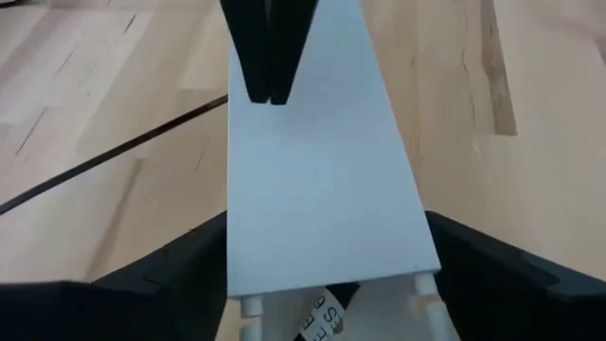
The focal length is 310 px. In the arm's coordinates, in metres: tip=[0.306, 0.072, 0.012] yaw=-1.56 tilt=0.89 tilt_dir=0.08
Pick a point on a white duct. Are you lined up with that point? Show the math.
White duct: pixel (323, 179)
Where the gripper would land, going straight down: (334, 227)
Offset right in the image ~ -0.003 m
Offset up in the image ~ 0.007 m
Image right, in the arm's axes = (cos(yaw), sin(yaw)) = (cos(-1.56), sin(-1.56)) = (0.011, -1.000)
Image up, in the arm's axes = (-sin(yaw), cos(yaw)) = (1.000, 0.011)
Move = offset right * image right + offset up * image up = -0.003 * (0.011, -1.000) + 0.007 * (1.000, 0.011) = (0.007, 0.003) m
Target = tip + move = (0.306, 0.072) + (0.007, 0.003) = (0.313, 0.075) m
Length of the move = sqrt(0.007**2 + 0.003**2) = 0.008 m
Lined up (within 0.02 m)? 0.008 < 0.02, so yes
